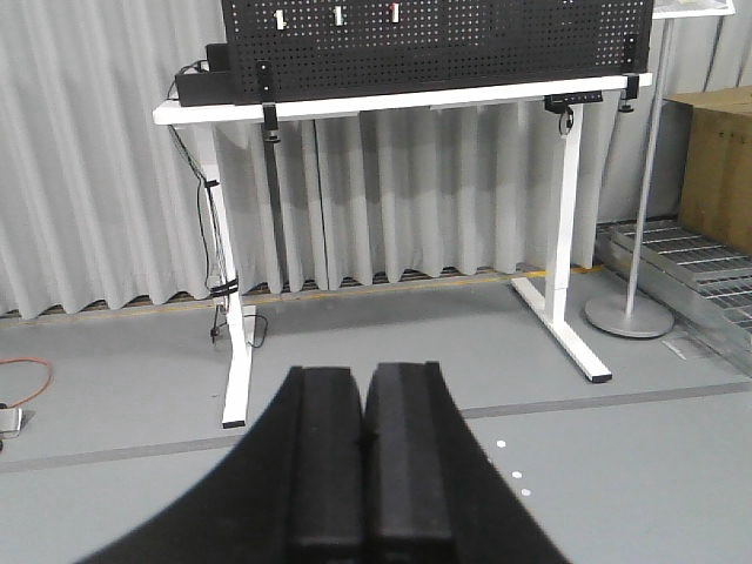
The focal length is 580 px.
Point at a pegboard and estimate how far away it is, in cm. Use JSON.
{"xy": [444, 44], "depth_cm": 131.7}
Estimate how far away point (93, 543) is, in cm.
122.5
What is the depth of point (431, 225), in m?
2.214
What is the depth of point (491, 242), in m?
2.307
